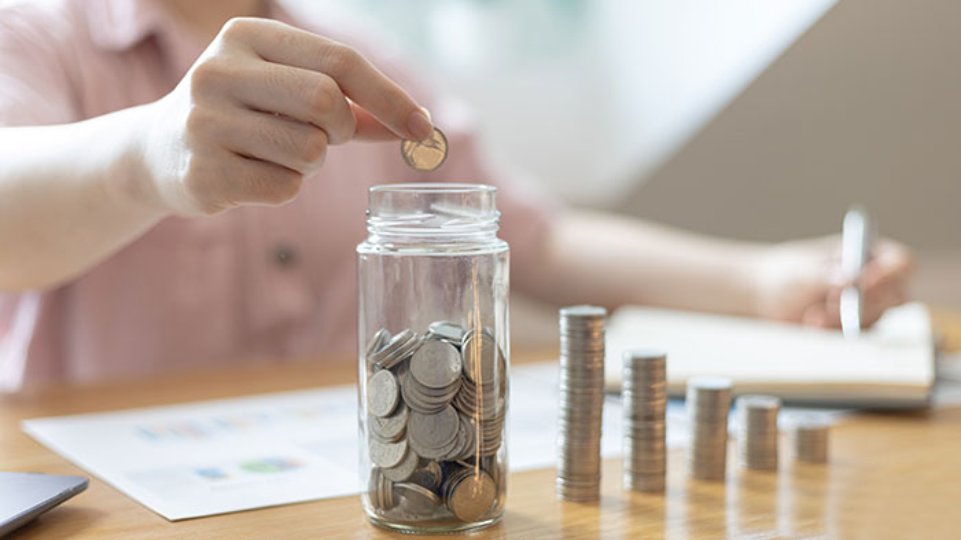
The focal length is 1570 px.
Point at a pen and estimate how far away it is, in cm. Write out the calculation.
Location: (854, 267)
Endpoints: (849, 338), (857, 205)
Apparent span = sqrt((857 - 849)**2 + (338 - 205)**2) = 133 px
Physical span ~ 10.2 cm
Depth = focal length * physical span / apparent span = 1570 * 10.2 / 133 = 120.4 cm
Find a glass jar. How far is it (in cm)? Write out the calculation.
Location: (434, 357)
Endpoints: (431, 184), (434, 531)
Apparent span = sqrt((434 - 431)**2 + (531 - 184)**2) = 347 px
Physical span ~ 15.3 cm
Depth = focal length * physical span / apparent span = 1570 * 15.3 / 347 = 69.2 cm
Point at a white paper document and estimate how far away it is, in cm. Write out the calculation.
Location: (276, 445)
Endpoints: (24, 429), (682, 412)
Apparent span = sqrt((682 - 24)**2 + (429 - 412)**2) = 658 px
Physical span ~ 35.3 cm
Depth = focal length * physical span / apparent span = 1570 * 35.3 / 658 = 84.2 cm
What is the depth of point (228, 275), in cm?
118.7
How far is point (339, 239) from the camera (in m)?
1.259
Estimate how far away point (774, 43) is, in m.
1.702
